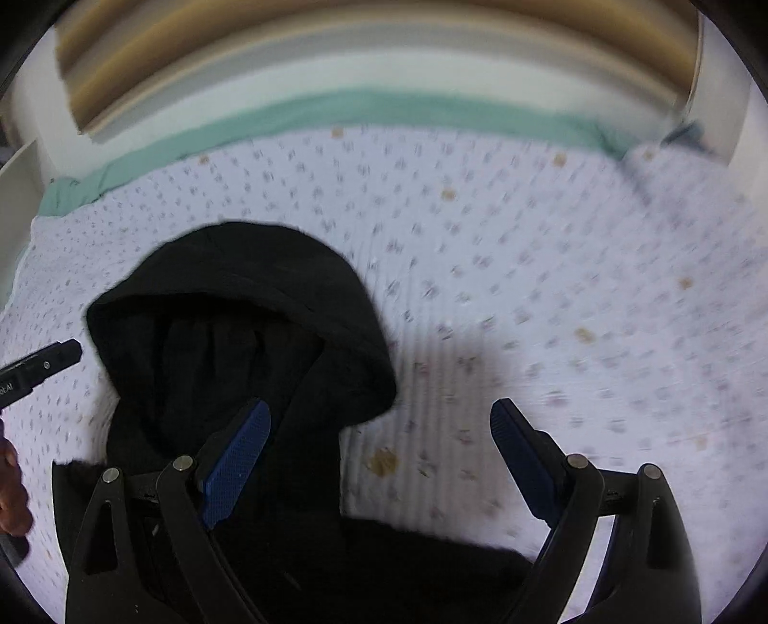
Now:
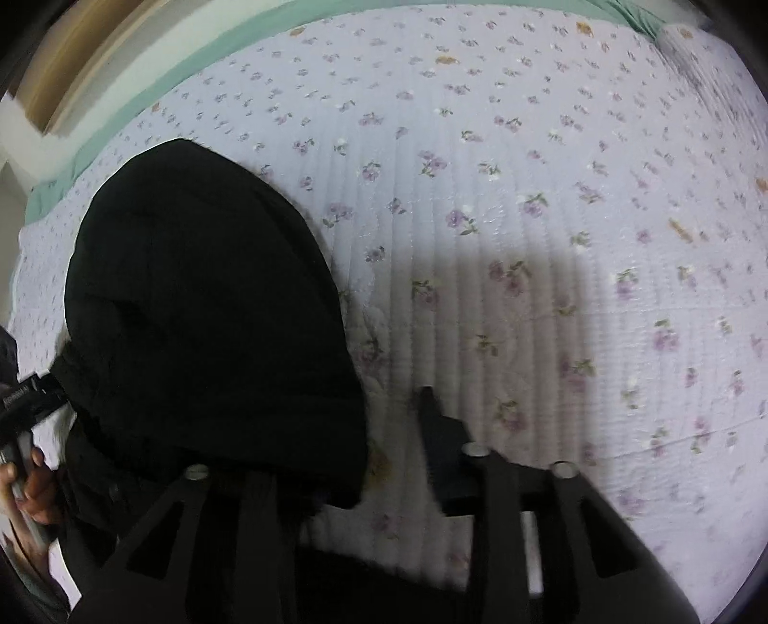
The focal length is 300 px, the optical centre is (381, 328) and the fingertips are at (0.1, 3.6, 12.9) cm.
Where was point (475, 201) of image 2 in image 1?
[453, 318]
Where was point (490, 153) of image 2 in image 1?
[467, 285]
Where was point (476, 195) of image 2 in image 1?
[455, 315]
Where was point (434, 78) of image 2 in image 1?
[439, 212]
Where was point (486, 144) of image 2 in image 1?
[465, 277]
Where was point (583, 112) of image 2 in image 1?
[539, 246]
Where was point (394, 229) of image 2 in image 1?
[405, 330]
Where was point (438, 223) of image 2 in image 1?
[431, 331]
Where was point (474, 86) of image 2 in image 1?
[465, 223]
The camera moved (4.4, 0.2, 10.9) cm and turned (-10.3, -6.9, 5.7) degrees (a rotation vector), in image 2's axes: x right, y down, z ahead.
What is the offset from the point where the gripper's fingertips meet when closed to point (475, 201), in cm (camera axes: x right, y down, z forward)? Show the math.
Same point in image 1: (453, 318)
Lens distortion: too large to triangulate
Estimated depth: about 13.6 cm
Right of the camera: about 4.7 cm
Down from the camera: about -6.4 cm
Offset = (right, down, depth) - fingertips = (4.7, -6.4, 13.6) - (0.1, 3.6, 12.9) = (4.6, -10.0, 0.7) cm
Between the fingers? no
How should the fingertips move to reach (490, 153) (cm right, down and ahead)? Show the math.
Same point in image 1: (467, 285)
Lens distortion: too large to triangulate
Estimated depth: about 14.0 cm
Right of the camera: about 6.2 cm
Down from the camera: about -9.9 cm
Offset = (right, down, depth) - fingertips = (6.2, -9.9, 14.0) - (0.1, 3.6, 12.9) = (6.1, -13.5, 1.1) cm
Between the fingers? no
